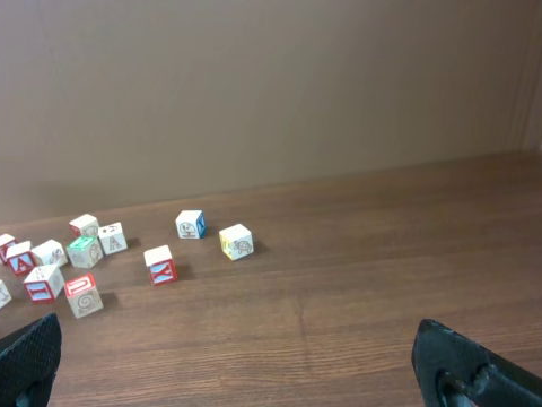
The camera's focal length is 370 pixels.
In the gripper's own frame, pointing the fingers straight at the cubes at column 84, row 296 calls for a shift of 16.5 centimeters to the left and 18.3 centimeters down.
